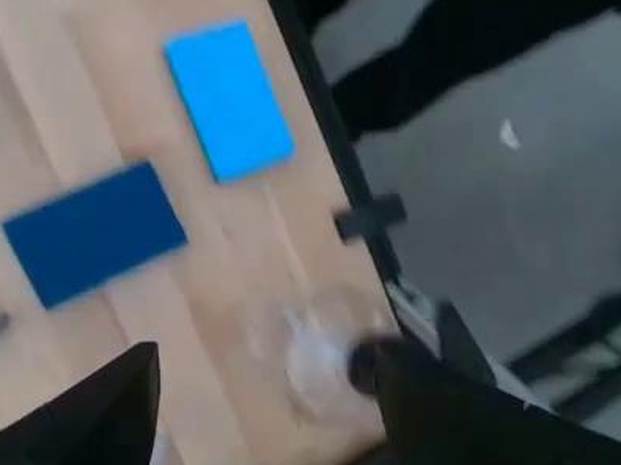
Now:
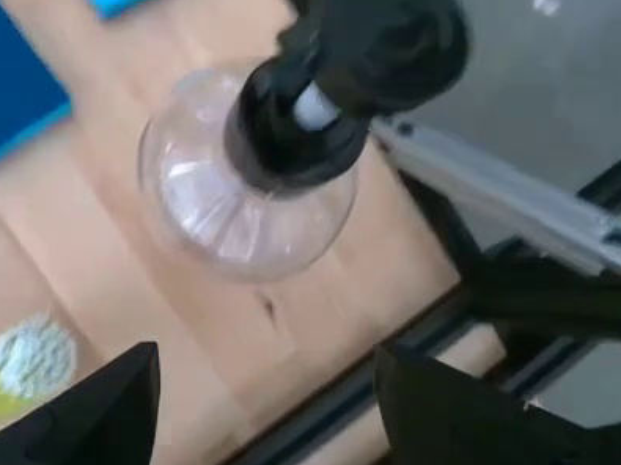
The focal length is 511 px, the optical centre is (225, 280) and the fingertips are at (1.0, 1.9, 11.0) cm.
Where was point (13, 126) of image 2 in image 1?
[142, 257]
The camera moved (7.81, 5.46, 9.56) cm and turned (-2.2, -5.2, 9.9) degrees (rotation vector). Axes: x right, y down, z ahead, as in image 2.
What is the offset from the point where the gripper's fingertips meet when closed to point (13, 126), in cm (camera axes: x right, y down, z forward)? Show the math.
Same point in image 1: (142, 257)
Lens distortion: small
Corrected for the turn = (142, 257) rotated by (2.2, 5.2, -9.9) degrees = (184, 248)
Parallax in x = 184 - 13 = 171 px
Pixels from centre = 184 - 225 = -41 px
Depth = (focal length * move right - pixels from centre * move ahead) / parallax = (511 * 7.81 - (-41) * 9.56) / 171 = (3990.91 - (-391.96)) / 171 = 4382.87 / 171 = 25.6 cm
Right of the camera = (x - centre x) * depth / focal length = (13 - 225) * 25.6 / 511 = -10.6 cm
Down from the camera = (y - centre y) * depth / focal length = (126 - 280) * 25.6 / 511 = -7.7 cm
Offset = (right, down, depth) - fingertips = (-10.6, -7.7, 25.6) - (1.0, 1.9, 11.0) = (-11.6, -9.6, 14.6) cm
Between the fingers? no
